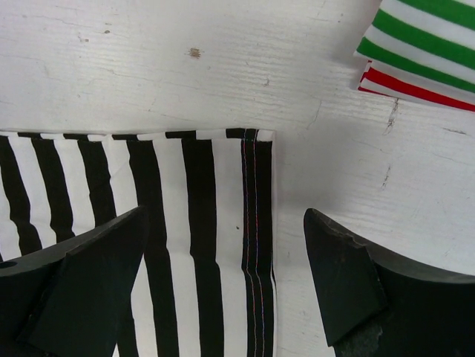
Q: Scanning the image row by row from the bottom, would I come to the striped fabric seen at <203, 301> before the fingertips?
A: Yes.
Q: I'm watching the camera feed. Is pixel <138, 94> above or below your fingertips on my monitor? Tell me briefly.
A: In the camera image, pixel <138, 94> is above the fingertips.
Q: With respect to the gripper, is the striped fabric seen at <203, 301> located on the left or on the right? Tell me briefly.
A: Easy: left.
